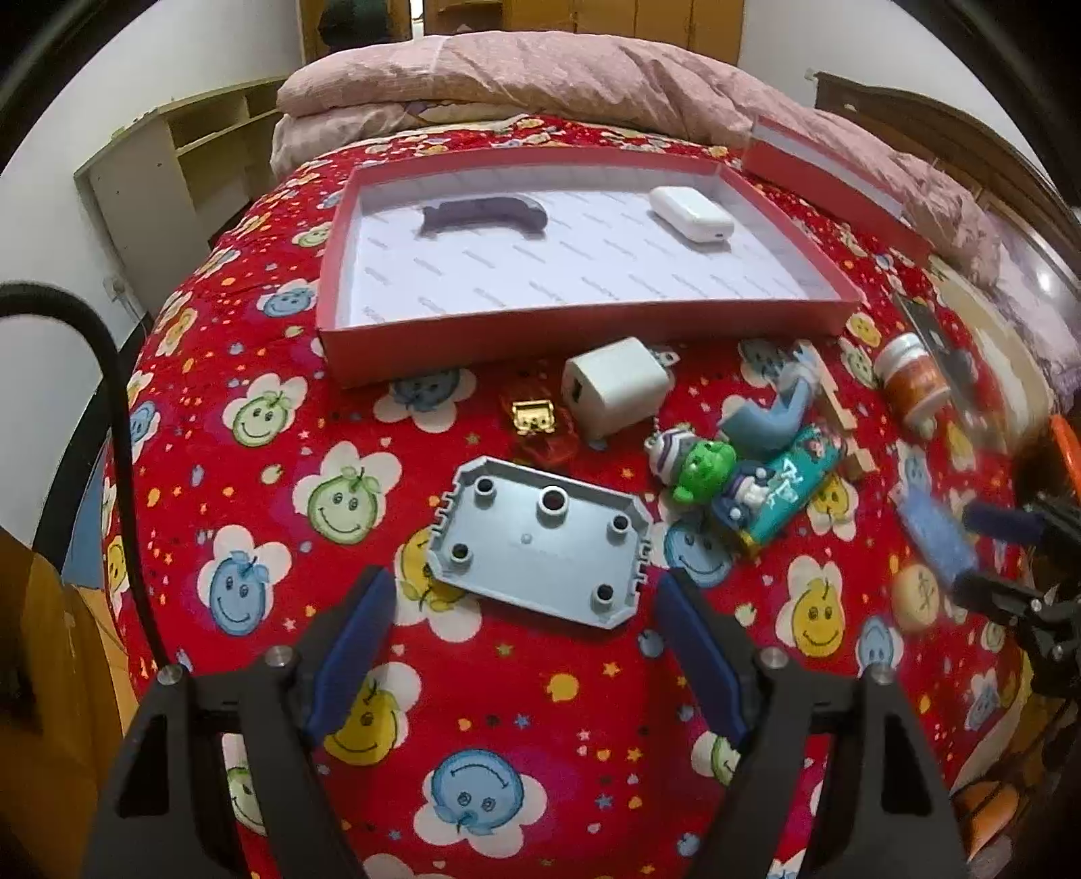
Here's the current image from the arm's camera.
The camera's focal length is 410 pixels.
where is the gold clip relative to the camera? answer as x, y, z in cm, using x right, y up, z backward.
=> (0.4, 1.6, -13.7)
